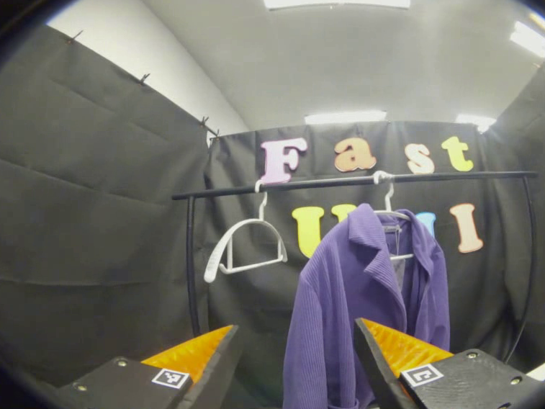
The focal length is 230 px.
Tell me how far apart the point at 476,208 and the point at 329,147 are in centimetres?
96.5

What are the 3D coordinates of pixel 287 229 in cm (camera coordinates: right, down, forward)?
(7.5, 14.1, 114.0)

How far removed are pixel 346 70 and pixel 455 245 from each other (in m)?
2.316

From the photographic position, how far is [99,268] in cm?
64.9

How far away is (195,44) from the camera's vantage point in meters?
1.849

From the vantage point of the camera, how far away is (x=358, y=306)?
12.81 inches

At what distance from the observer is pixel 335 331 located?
28.9 cm

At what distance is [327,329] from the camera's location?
29.2 centimetres

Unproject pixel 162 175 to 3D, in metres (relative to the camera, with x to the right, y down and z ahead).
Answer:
(-0.584, -0.175, 1.110)

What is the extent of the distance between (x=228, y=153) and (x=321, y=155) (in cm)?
62.7

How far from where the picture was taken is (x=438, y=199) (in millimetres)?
939

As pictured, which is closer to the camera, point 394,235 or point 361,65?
point 394,235

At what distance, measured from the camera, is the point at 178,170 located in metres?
1.250

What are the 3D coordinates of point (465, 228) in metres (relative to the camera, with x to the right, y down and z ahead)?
(0.952, 0.133, 0.839)

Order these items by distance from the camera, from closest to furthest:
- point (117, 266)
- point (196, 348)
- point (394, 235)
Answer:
point (196, 348)
point (394, 235)
point (117, 266)

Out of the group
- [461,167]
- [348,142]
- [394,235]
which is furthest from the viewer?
[348,142]

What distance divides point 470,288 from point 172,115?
200.6 centimetres

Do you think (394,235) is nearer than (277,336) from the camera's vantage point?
Yes

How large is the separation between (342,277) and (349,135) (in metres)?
1.261

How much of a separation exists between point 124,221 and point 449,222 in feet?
4.909

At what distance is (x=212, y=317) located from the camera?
107.4 centimetres

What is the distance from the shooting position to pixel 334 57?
6.374ft

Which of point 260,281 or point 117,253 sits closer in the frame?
point 117,253
